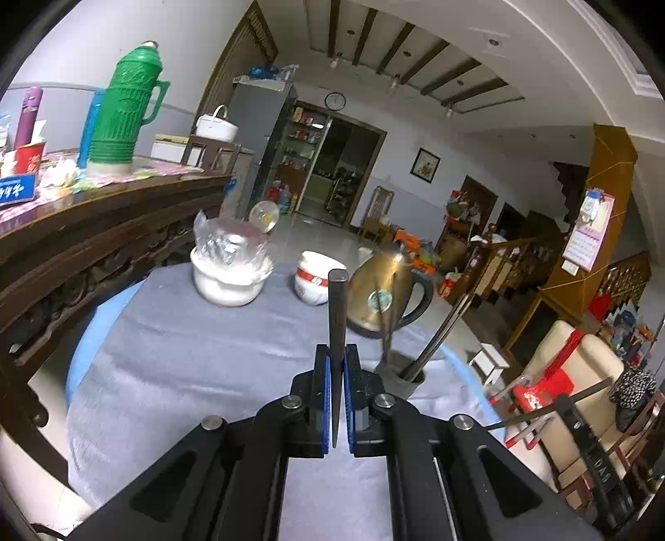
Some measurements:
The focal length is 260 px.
[request] Which is nearer to the camera, would you say: the spot at pixel [161, 304] or the spot at pixel [237, 411]?
[reply] spot at pixel [237, 411]
[request] Do you think the spot at pixel [302, 187] or the spot at pixel [432, 99] is closer to the camera?
[reply] spot at pixel [432, 99]
[request] Depth-wise, the spot at pixel [502, 130] or the spot at pixel [451, 152]: which comes first?
[reply] spot at pixel [502, 130]
[request] Depth of the spot at pixel [222, 128] from the viewer in centimeters? Number only.
[reply] 142
[request] Between the spot at pixel [302, 187] and the spot at pixel [222, 128], what's the distance in centimeters? Number only.
[reply] 302
[request] What's the straight distance from the spot at pixel [237, 411] over to the spot at pixel [161, 304] in centimeters? Number only.
[reply] 27
